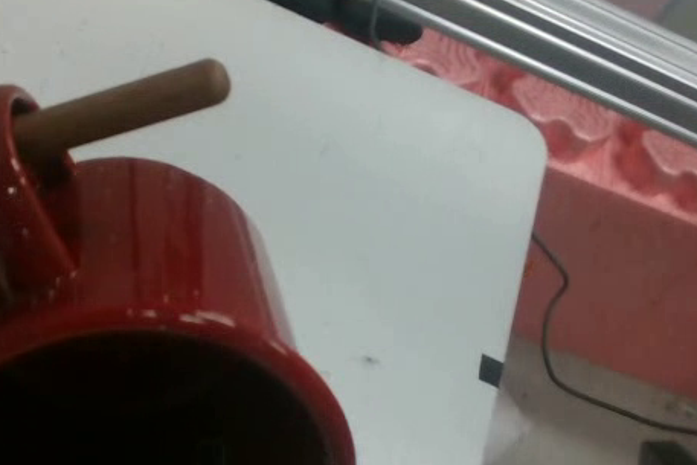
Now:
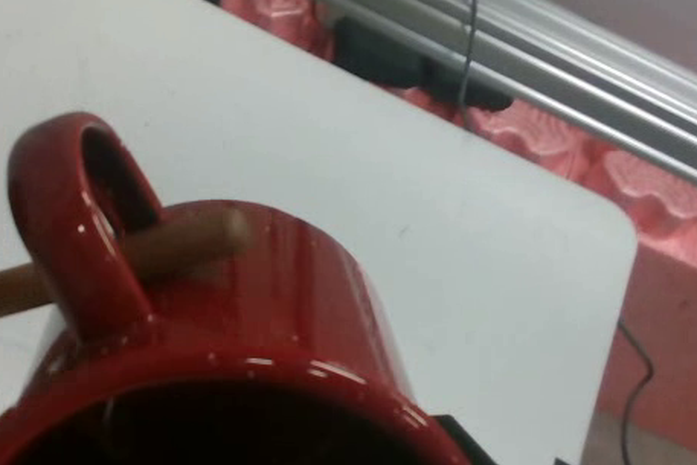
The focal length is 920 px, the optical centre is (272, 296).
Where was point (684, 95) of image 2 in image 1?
[584, 15]
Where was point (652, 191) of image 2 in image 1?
[558, 116]
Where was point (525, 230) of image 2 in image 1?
[441, 145]
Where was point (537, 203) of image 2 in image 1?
[452, 118]
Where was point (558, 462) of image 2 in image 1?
[485, 358]
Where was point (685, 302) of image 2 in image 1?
[595, 222]
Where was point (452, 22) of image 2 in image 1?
out of view
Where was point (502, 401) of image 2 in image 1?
[429, 305]
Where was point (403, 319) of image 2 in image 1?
[330, 234]
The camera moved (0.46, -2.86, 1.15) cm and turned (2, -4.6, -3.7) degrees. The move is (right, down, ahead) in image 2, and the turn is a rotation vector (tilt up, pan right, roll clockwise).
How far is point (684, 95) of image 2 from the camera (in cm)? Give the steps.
Same point in image 1: (584, 15)
Lens distortion: small
With the camera's turn undone = (584, 15) rotated by (-2, 4.6, 3.7) degrees = (682, 65)
Disparity in y = 65 - 95 = -30 px
Pixels from centre = 65 - 296 = -231 px
Depth = (focal length * move down - pixels from centre * move ahead) / disparity = (920 * (-2.86) - (-231) * 1.15) / (-30) = (-2631.2 - (-265.65)) / (-30) = -2365.55 / (-30) = 78.9 cm
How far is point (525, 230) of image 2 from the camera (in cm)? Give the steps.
Same point in image 1: (441, 145)
Lens distortion: small
With the camera's turn undone = (441, 145) rotated by (-2, 4.6, 3.7) degrees = (526, 189)
Disparity in y = 189 - 230 = -41 px
Pixels from centre = 189 - 296 = -107 px
Depth = (focal length * move down - pixels from centre * move ahead) / disparity = (920 * (-2.86) - (-107) * 1.15) / (-41) = (-2631.2 - (-123.05)) / (-41) = -2508.15 / (-41) = 61.2 cm
